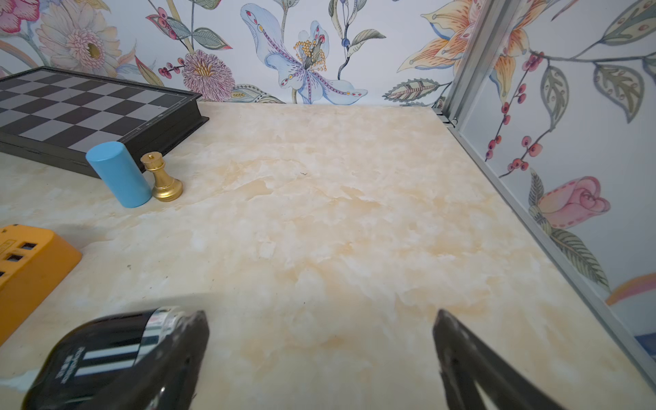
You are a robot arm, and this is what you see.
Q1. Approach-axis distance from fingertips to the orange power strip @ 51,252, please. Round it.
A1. around 8 cm

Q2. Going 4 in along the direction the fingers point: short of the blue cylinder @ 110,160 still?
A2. yes

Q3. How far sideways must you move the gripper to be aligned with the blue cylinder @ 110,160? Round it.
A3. left 19 cm

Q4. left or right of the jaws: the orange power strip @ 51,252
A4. left

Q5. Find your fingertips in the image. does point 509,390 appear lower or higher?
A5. lower

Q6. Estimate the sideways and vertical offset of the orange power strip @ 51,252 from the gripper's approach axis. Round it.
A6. left 21 cm and down 3 cm

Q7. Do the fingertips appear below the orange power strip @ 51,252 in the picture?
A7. yes

